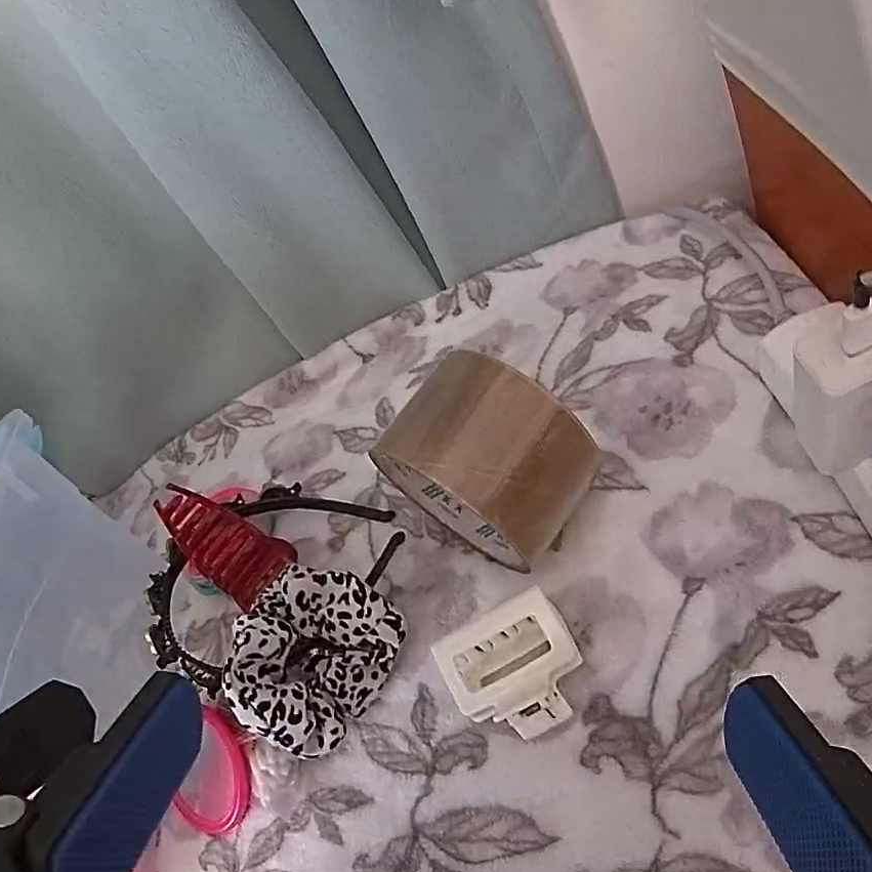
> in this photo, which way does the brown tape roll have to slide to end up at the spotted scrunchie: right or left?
left
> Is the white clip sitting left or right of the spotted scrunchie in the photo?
right
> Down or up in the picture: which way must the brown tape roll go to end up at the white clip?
down
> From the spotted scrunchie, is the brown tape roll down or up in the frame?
up
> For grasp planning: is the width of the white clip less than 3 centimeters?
no
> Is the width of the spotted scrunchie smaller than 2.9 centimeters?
no
